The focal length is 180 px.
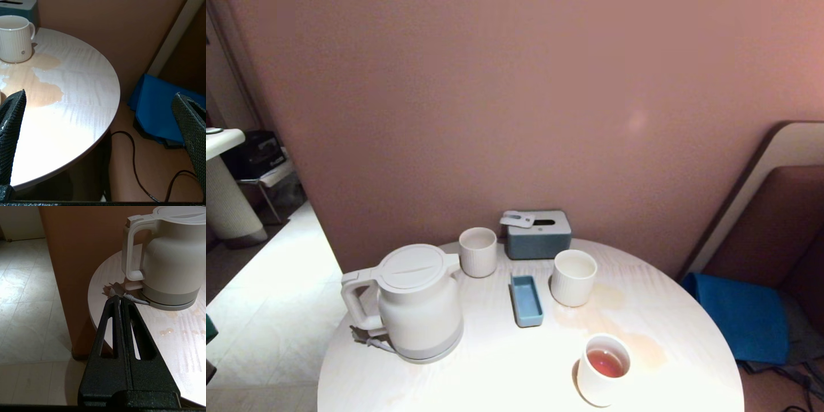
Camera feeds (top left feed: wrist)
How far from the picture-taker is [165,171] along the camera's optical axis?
2.073ft

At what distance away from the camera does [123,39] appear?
28.97 inches

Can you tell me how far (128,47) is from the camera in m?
0.764

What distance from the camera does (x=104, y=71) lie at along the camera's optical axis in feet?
1.682

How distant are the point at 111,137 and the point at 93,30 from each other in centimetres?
41.1

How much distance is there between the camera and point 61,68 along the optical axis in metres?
0.496

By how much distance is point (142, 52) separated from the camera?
786 mm

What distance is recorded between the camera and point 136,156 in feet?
2.143

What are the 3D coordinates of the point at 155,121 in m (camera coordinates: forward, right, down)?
(0.704, 0.195, 0.070)

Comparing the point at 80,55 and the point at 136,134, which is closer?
the point at 80,55

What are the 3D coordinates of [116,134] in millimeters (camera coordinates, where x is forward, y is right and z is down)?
(701, 50, 121)

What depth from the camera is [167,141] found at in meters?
0.695

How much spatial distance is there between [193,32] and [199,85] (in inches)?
9.51

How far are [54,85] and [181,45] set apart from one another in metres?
0.533

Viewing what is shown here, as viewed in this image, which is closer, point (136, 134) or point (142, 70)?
point (136, 134)

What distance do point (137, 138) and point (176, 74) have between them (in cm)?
33.0

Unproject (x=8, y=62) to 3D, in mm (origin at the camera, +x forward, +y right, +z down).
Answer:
(470, -252, -108)

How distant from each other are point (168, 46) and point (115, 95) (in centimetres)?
42.6

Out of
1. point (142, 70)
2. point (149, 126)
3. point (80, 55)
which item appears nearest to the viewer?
point (80, 55)

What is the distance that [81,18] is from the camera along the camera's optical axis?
665 millimetres

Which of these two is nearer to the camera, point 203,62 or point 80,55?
point 80,55

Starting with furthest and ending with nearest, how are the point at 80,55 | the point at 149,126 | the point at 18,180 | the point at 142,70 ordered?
the point at 142,70
the point at 149,126
the point at 80,55
the point at 18,180

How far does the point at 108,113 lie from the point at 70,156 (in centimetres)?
12.7
